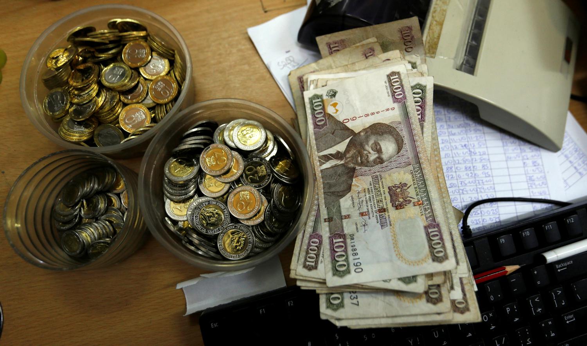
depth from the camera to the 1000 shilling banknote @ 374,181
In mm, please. About 292 millimetres
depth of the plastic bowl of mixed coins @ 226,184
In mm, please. About 293 millimetres
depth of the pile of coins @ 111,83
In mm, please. About 307 millimetres
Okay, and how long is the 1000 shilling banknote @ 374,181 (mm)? About 146 millimetres
